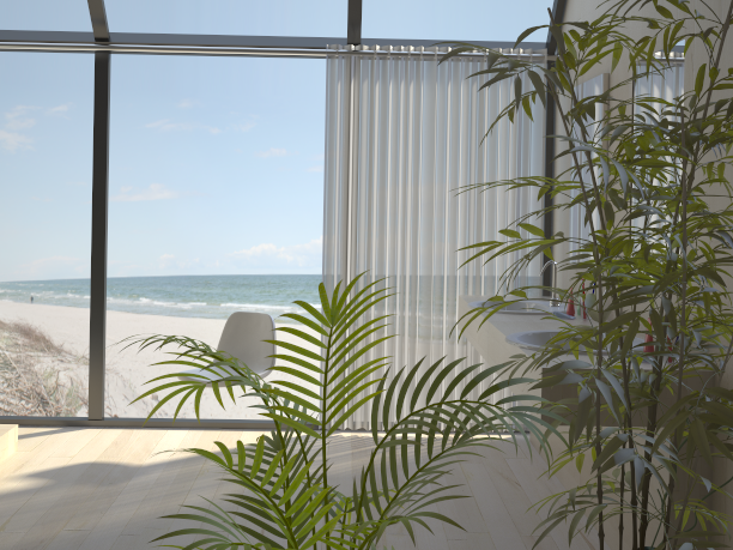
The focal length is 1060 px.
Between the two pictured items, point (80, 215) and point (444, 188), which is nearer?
point (444, 188)

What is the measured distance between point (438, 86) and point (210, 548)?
162 inches

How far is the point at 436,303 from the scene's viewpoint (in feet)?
18.9

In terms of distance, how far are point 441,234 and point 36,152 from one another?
36.1ft

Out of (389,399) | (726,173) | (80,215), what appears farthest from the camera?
(80,215)

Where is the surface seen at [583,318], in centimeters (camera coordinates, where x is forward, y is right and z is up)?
(459, 94, -18)

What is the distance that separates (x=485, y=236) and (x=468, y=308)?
0.70 meters

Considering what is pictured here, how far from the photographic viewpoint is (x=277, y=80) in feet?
52.2

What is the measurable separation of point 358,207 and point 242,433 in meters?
1.37

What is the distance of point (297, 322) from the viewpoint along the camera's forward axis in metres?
16.2

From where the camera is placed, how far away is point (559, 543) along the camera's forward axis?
4.06 m

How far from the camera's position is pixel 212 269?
52.7 feet

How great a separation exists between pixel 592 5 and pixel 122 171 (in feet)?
38.6

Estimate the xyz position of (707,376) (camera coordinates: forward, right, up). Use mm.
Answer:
(3271, 1043, -309)

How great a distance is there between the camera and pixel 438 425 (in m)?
5.77

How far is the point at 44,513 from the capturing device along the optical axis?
14.1 feet

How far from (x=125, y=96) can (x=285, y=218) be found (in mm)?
2999

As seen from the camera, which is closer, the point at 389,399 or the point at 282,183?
the point at 389,399

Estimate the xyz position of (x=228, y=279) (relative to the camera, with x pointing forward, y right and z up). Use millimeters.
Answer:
(16083, -2093, -66)

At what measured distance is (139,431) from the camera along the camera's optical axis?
5.77 m

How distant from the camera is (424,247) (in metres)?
5.74

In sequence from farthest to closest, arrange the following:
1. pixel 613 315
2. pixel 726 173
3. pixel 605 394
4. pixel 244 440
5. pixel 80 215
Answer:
1. pixel 80 215
2. pixel 244 440
3. pixel 613 315
4. pixel 726 173
5. pixel 605 394
